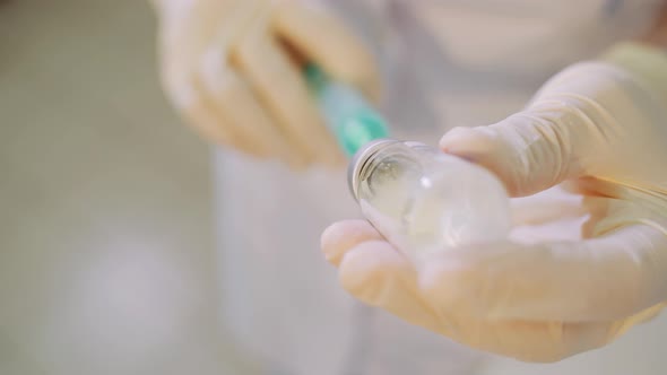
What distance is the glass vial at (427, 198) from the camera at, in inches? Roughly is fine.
10 in.
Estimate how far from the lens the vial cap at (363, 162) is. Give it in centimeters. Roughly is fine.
28 cm.
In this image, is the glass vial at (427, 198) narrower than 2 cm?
No.
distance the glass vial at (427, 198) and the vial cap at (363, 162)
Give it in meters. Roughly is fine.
0.03 m.
